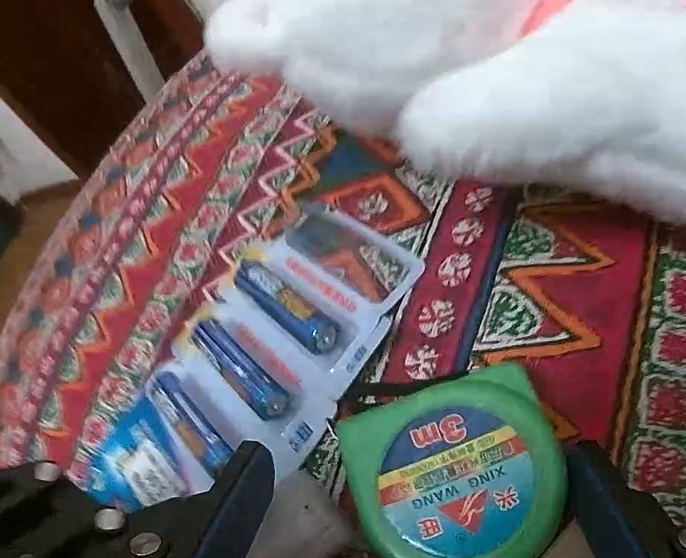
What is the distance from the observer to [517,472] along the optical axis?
10.9 cm

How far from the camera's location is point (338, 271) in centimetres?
20.8

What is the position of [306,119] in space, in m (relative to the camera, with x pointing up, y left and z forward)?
(0.083, 0.021, 0.278)

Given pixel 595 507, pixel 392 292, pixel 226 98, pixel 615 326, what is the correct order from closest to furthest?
pixel 595 507
pixel 615 326
pixel 392 292
pixel 226 98

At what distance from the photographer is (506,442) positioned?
112mm

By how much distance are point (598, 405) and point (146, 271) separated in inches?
8.60

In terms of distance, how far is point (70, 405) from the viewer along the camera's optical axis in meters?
0.240

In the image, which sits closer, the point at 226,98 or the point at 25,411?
the point at 25,411

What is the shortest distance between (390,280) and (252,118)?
0.159m

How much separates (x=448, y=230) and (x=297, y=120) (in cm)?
12.5

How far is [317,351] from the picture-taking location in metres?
0.191

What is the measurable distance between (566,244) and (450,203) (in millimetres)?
49

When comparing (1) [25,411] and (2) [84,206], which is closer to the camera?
(1) [25,411]

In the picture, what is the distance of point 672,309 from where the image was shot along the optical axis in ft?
0.478

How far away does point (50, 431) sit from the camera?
23.9 centimetres

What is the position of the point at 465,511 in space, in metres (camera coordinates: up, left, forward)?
(-0.050, -0.026, 0.108)

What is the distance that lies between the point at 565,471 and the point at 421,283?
0.093 meters

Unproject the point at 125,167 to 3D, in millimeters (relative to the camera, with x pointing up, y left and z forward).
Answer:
(77, 149, 345)

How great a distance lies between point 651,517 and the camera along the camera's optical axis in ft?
0.222

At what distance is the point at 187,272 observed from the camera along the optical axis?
250 mm

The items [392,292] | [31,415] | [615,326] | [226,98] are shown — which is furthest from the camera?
[226,98]

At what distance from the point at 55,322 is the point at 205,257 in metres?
0.116
